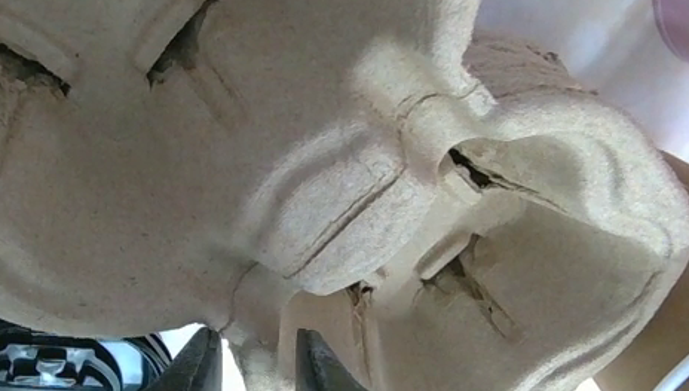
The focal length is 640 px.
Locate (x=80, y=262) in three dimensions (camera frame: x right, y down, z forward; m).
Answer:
(-0.055, 0.014, 0.128)

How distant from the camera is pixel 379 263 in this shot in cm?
14.3

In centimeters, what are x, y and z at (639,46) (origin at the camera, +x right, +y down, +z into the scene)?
(9.6, -4.8, 23.0)

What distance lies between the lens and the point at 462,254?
0.201m

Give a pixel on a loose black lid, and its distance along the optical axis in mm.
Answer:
(18, 384), 190 mm

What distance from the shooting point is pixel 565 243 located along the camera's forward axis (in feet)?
0.590

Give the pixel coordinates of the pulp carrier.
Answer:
[63, 124]

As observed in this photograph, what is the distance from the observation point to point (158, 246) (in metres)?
0.135

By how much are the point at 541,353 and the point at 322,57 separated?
101 mm

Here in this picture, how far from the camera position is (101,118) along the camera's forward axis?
0.480 feet

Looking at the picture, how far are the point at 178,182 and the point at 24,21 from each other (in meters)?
0.051

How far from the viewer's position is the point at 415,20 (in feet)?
0.425

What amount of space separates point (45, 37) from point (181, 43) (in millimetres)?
32

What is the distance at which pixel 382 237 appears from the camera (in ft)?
0.459

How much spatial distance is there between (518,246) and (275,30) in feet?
0.309

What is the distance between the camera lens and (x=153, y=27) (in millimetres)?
155

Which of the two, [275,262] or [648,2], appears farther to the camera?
[648,2]

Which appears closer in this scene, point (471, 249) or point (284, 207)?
point (284, 207)
